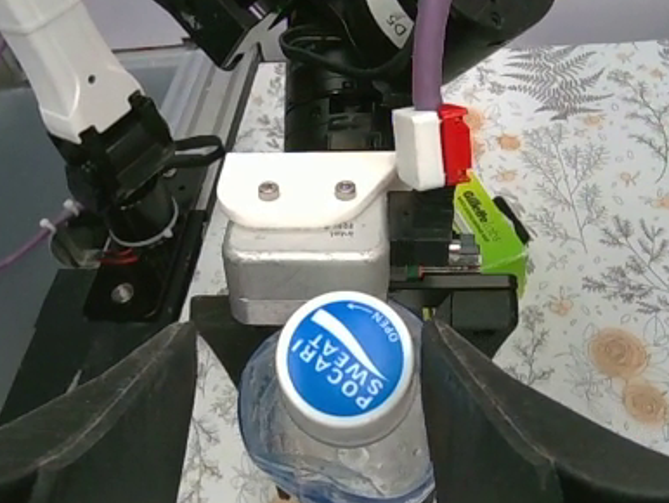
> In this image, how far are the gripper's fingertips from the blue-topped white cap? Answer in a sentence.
Measured from the fingertips, the blue-topped white cap is 1.1 cm away.
